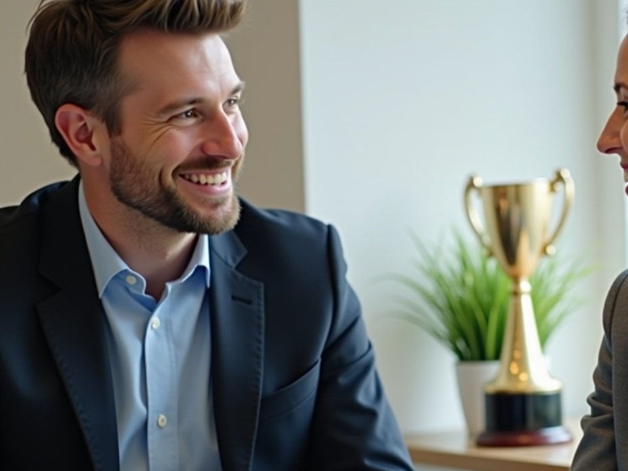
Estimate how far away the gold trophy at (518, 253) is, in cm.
291.4
